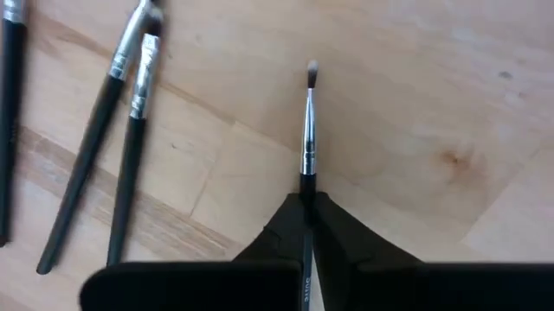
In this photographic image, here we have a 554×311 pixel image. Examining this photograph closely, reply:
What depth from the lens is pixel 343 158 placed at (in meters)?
0.109

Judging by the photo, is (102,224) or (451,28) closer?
(451,28)

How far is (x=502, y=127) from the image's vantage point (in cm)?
10.0

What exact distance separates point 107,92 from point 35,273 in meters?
0.104

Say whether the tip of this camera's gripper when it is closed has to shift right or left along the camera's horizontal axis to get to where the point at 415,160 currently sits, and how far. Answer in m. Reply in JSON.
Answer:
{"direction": "right", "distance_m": 0.042}

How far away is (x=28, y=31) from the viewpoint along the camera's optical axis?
11.4 cm

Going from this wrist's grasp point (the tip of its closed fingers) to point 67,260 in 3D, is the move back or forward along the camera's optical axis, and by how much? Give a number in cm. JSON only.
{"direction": "forward", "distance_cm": 2.6}

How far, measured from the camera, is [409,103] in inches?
4.04

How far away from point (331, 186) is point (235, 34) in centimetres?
7.0

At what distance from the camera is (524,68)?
0.096 metres

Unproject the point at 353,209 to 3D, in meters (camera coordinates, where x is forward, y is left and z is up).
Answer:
(0.113, -0.031, -0.021)

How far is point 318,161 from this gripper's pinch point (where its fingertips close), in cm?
1.8

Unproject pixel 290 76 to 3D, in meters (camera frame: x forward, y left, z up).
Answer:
(0.106, -0.005, 0.031)

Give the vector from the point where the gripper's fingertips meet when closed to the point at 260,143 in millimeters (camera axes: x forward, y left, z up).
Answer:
(3, 18, 24)

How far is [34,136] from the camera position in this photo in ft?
0.406

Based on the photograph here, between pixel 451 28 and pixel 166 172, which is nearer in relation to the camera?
pixel 451 28

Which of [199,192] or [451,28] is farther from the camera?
[199,192]

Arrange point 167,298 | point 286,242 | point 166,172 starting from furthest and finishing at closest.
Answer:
point 166,172, point 286,242, point 167,298

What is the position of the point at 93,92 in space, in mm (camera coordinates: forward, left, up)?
(116, 78, 27)

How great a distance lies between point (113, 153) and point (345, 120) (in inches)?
3.89

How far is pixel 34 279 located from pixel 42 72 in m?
0.102

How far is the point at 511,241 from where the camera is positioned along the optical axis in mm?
108

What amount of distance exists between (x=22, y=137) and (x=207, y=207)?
0.294ft

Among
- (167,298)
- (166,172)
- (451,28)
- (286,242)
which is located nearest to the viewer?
(167,298)

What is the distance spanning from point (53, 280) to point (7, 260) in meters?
0.025

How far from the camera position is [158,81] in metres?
0.112

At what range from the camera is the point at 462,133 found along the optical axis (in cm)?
10.2
